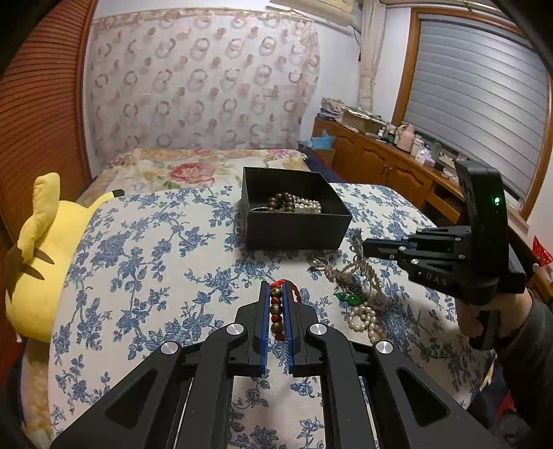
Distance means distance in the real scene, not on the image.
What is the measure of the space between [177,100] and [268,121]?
3.082 ft

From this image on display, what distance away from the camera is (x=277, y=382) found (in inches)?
5.63

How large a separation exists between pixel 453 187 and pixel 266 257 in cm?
138.5

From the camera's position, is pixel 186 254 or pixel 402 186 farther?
pixel 402 186

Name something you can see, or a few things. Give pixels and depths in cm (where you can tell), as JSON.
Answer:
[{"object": "pearl string", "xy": [363, 317]}, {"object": "wooden cabinet", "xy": [380, 162], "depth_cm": 145.6}, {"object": "yellow plush toy", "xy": [41, 255]}, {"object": "tangled chain", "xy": [331, 272]}, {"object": "blue-flowered bedcover", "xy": [155, 262], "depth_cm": 21.8}, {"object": "black box", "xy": [297, 231], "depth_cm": 24.9}]

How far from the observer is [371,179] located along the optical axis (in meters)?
1.564

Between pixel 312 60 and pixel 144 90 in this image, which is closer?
pixel 144 90

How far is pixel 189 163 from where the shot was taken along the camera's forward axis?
1.134m

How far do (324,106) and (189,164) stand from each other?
1703mm

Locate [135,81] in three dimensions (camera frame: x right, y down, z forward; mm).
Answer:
(-1255, -1367, 1195)

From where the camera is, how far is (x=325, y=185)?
1.047 feet

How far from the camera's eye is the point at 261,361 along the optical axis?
0.223 ft

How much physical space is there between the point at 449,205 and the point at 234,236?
1.342m

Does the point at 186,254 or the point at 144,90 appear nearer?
the point at 186,254

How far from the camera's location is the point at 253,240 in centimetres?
24.8

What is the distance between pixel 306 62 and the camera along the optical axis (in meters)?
1.621

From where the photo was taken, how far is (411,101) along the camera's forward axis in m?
1.411

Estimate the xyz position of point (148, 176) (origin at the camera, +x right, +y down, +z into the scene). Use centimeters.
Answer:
(-65.9, -30.3, 92.7)
